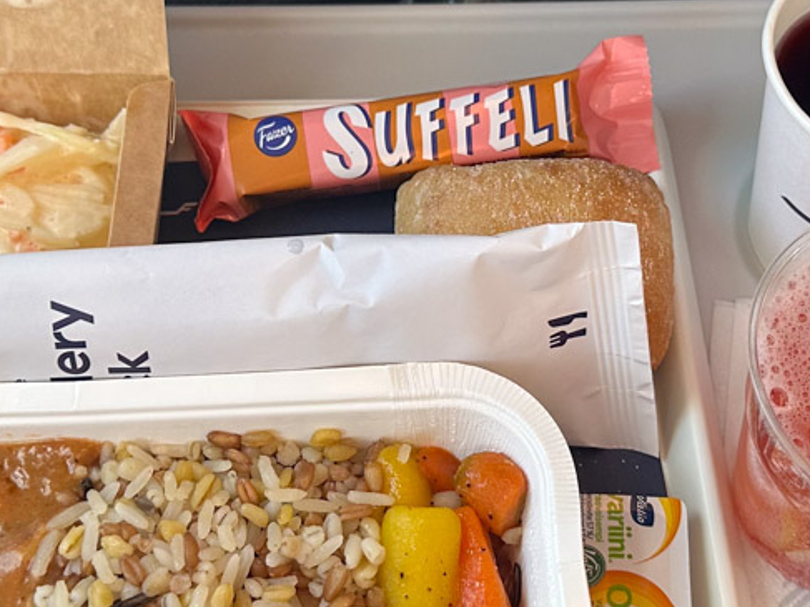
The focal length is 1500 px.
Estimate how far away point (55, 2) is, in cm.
36.7
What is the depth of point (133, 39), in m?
0.371
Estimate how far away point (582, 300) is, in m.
0.339
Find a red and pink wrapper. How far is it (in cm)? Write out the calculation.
Pixel: (428, 133)
Opposite edges: (200, 165), (651, 97)
Span in pixels = sqrt((651 - 200)^2 + (165 - 97)^2) = 456 px
Real span: about 11.5 cm
Depth = focal length * real span / span in pixels = 1500 * 11.5 / 456 = 37.8 cm
